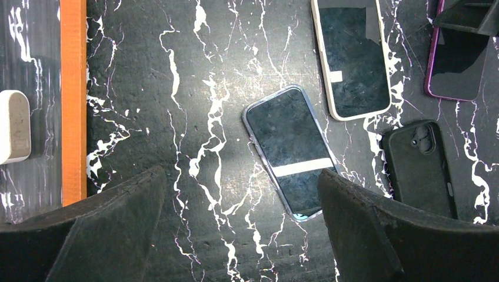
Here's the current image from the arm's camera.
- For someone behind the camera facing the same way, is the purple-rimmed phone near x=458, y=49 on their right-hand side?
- yes
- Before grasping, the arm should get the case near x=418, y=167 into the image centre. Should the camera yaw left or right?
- right
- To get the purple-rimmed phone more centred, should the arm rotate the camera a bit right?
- yes
